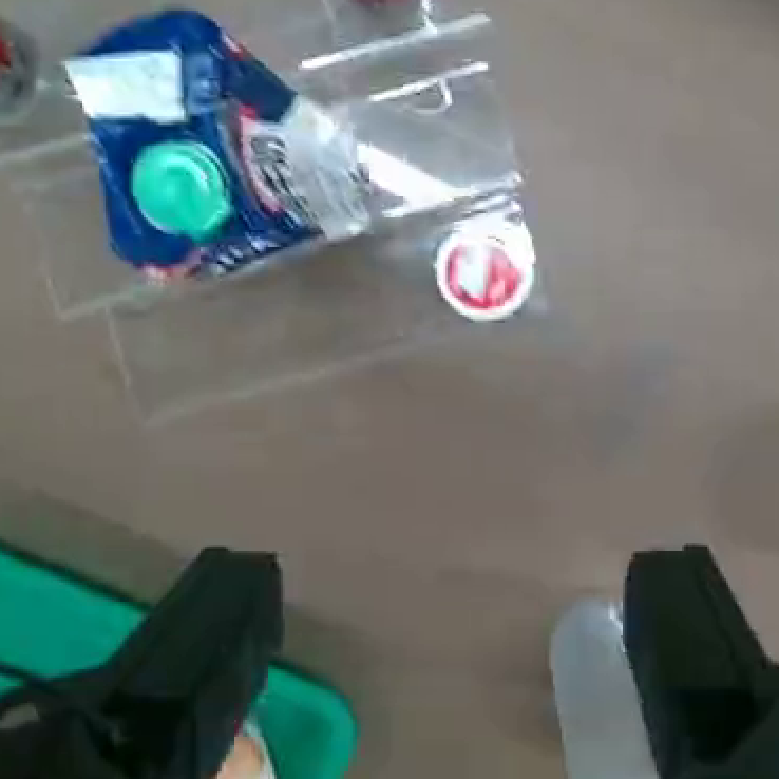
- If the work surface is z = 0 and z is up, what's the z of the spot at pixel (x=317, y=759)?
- 17 mm.
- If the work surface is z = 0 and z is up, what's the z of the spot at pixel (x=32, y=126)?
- 155 mm.
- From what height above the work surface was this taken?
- 581 mm.
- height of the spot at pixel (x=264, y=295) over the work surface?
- 0 mm.
